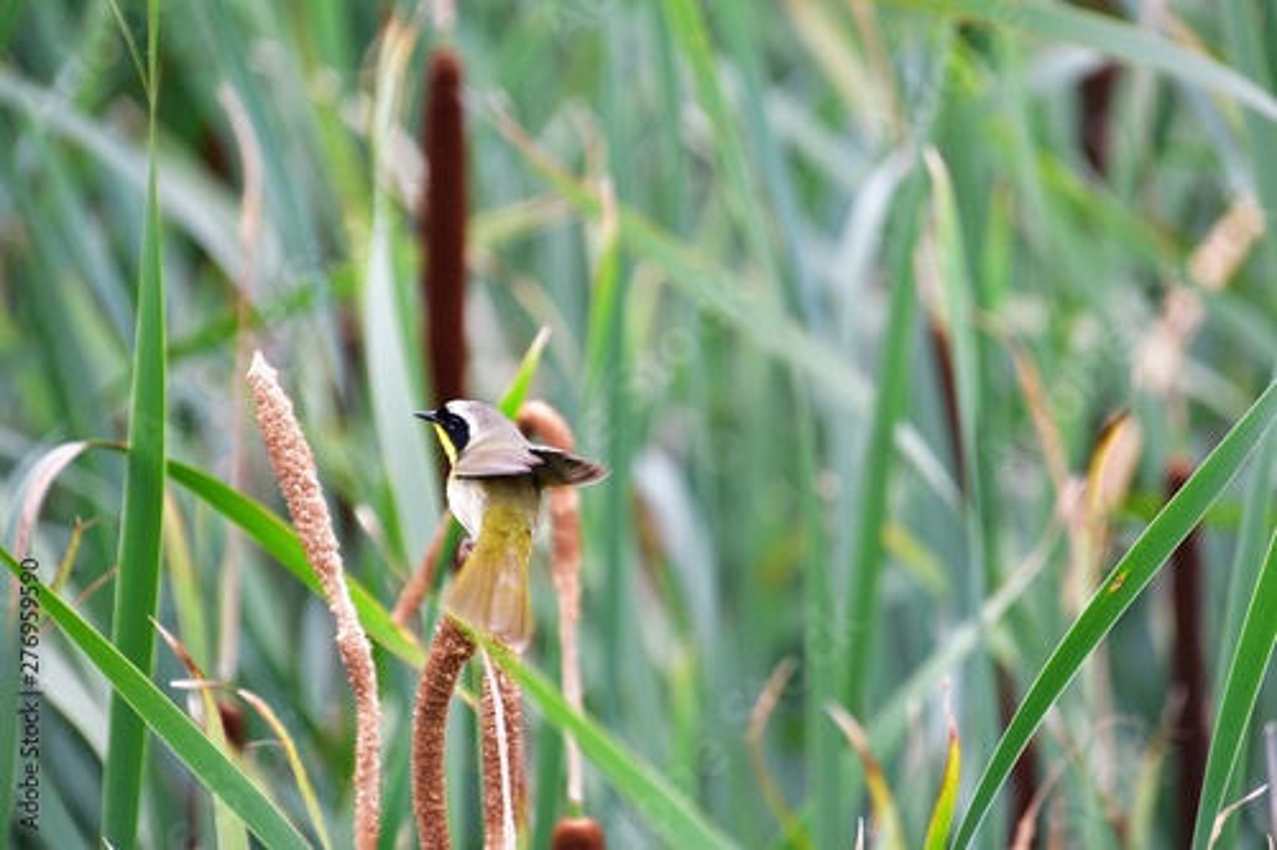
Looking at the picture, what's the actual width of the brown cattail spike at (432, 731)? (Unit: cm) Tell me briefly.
The brown cattail spike at (432, 731) is roughly 1.4 cm across.

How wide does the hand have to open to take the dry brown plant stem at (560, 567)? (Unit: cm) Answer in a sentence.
For the dry brown plant stem at (560, 567), the width is 1.4 cm.

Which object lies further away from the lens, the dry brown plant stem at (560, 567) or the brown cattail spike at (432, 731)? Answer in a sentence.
In this photo, of the dry brown plant stem at (560, 567) and the brown cattail spike at (432, 731), the more distant one is the dry brown plant stem.

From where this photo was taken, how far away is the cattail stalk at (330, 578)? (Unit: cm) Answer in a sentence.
The distance from the camera to the cattail stalk at (330, 578) is 122.4 cm.

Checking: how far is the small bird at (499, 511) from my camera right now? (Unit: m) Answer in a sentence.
The distance from the camera to the small bird at (499, 511) is 1.265 m.

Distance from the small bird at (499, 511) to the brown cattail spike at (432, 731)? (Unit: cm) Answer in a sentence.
In the real scene, the brown cattail spike at (432, 731) and the small bird at (499, 511) are separated by 11.5 cm, point to point.

